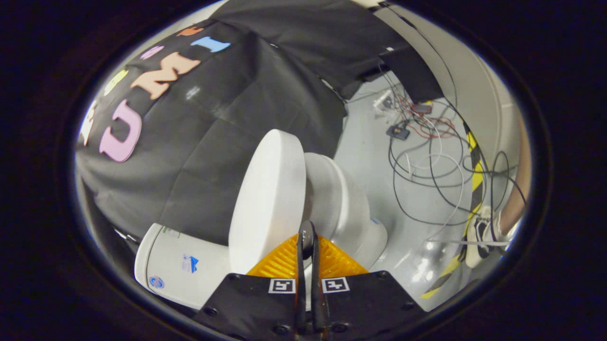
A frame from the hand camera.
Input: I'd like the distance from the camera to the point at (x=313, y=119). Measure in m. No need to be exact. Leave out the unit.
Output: 0.93
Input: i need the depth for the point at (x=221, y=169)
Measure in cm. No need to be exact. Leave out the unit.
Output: 66
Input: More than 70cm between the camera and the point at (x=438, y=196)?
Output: No.
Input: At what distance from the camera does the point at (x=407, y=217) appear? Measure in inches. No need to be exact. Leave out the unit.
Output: 14
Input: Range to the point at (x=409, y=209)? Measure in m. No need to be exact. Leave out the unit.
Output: 0.38
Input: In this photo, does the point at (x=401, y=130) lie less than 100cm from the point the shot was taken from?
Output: Yes.
